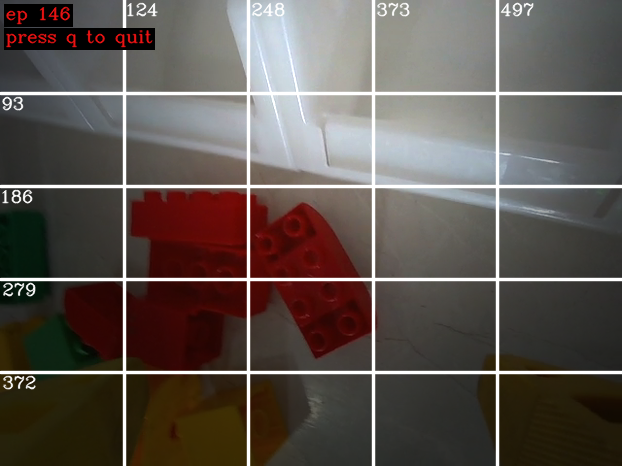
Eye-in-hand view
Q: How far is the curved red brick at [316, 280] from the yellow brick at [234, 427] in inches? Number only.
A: 3.0
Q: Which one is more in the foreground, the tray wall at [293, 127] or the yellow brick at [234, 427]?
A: tray wall
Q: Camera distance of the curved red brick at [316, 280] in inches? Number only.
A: 6.5
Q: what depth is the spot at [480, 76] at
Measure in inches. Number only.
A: 6.1
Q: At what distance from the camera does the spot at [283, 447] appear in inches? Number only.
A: 7.8
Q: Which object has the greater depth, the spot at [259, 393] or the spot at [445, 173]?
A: spot at [259, 393]
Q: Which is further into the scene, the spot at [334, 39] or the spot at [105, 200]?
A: spot at [105, 200]
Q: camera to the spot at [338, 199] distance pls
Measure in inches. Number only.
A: 7.2
